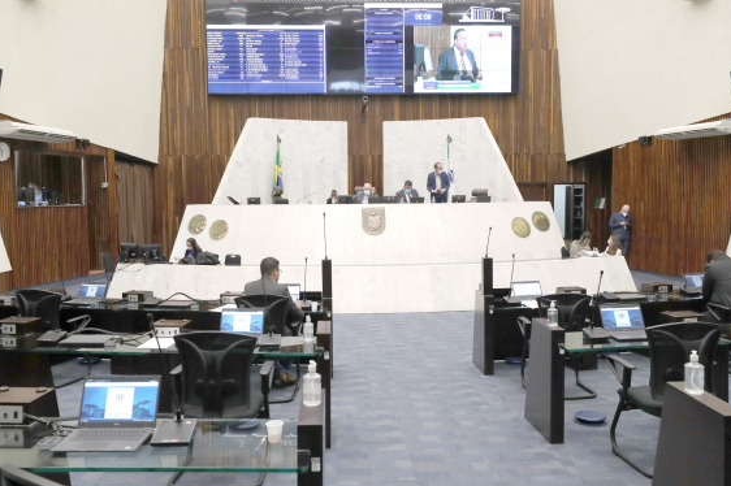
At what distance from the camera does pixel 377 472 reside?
412 cm

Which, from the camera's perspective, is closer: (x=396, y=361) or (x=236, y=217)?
(x=396, y=361)

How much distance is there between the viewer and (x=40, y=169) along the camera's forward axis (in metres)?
13.1

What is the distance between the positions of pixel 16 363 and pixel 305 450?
3.59m

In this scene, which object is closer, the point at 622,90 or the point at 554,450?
the point at 554,450

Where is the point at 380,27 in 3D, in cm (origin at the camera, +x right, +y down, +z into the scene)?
(38, -550, 1631)

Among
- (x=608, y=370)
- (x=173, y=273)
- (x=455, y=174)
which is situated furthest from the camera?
(x=455, y=174)

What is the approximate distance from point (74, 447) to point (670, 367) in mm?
3503

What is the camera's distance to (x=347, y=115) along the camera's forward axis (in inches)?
670

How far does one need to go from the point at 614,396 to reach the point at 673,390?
292cm

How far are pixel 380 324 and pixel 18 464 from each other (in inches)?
268

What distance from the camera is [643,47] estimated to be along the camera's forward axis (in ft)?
45.1

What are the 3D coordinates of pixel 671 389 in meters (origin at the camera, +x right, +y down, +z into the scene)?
(1.47, 0.70, 3.07)

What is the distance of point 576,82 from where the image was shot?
16496 millimetres

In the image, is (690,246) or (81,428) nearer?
(81,428)

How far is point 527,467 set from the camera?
4185 mm

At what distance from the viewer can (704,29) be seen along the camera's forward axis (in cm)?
1192

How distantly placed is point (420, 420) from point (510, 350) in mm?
2426

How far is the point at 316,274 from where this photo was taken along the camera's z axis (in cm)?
1056

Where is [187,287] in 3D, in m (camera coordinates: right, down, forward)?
(-2.85, 0.72, 10.31)

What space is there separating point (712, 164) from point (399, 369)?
8.86 metres

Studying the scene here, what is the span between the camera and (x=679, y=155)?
1306 centimetres

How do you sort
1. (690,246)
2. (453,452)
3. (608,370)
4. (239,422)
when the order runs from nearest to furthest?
(239,422) → (453,452) → (608,370) → (690,246)
